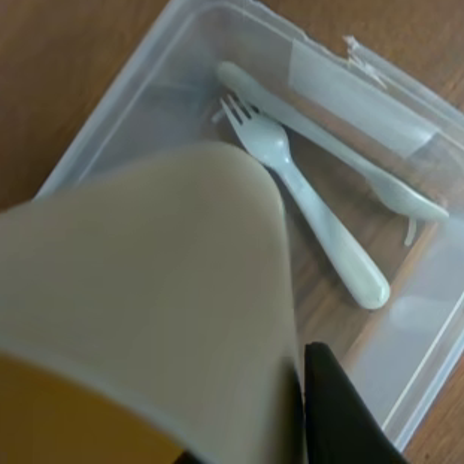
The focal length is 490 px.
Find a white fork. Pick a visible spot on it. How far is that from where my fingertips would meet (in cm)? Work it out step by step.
Where the fingertips would meet: pixel (289, 368), depth ~ 9.5 cm
White fork: pixel (261, 136), depth ~ 29.7 cm
Ahead = object depth - fingertip depth = 29.7 - 9.5 = 20.2 cm
Right of the fingertips ~ -1.9 cm
Down from the fingertips ~ -7.0 cm
Distance = sqrt(ahead**2 + right**2 + down**2) = sqrt(20.2**2 + (-1.9)**2 + (-7.0)**2) = 21.5 cm
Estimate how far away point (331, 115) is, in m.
0.303
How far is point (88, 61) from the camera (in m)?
0.313
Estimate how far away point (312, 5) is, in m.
0.314
